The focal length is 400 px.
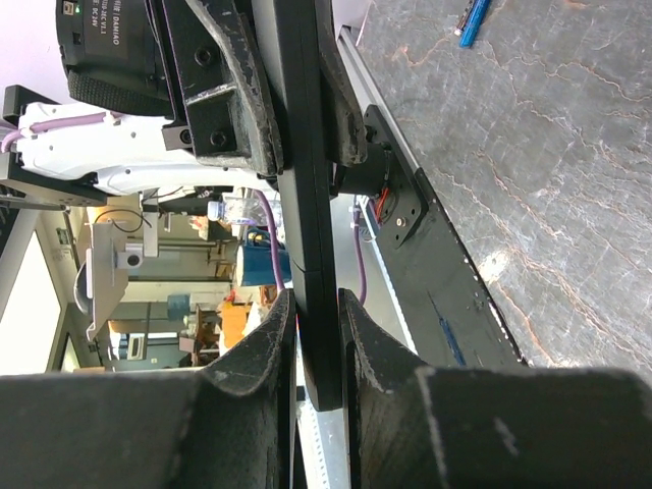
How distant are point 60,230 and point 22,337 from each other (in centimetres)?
121.8

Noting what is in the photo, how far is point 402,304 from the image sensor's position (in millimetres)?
437

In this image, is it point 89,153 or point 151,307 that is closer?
point 89,153

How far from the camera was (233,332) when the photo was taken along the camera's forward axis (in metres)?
3.430

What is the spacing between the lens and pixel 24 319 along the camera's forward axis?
3661mm

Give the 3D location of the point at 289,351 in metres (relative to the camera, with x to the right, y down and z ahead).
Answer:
(-0.008, 0.023, 0.088)

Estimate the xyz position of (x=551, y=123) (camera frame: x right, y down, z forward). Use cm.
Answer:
(15.6, -8.3, 27.1)

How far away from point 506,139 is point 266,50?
265mm

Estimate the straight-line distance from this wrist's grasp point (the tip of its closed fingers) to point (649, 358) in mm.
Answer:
190

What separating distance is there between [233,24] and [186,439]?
0.365 feet

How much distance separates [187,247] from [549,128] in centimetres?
494.4

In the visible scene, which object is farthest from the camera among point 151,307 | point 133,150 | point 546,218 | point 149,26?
point 151,307

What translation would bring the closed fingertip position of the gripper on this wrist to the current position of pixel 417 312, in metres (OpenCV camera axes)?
(0.098, 0.051, 0.262)

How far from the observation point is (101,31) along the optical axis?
0.681ft

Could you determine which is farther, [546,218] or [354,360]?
[546,218]

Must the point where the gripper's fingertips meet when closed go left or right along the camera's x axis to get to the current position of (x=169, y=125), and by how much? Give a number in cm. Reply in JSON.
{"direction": "left", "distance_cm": 6.4}

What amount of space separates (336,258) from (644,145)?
0.450m

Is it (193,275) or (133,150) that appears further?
(193,275)

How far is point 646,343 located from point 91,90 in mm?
338

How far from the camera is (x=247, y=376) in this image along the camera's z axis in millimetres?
73

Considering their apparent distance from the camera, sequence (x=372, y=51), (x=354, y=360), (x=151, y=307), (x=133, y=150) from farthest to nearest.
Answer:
(x=151, y=307)
(x=372, y=51)
(x=133, y=150)
(x=354, y=360)

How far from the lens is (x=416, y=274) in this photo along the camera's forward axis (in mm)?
417

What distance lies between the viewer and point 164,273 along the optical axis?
4811 millimetres

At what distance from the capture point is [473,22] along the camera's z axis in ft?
1.107

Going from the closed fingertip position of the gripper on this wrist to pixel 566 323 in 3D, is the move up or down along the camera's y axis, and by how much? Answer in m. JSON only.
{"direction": "down", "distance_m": 0.032}

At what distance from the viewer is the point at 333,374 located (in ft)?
0.407

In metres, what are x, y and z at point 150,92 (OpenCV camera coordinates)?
(-0.101, -0.089, 0.230)
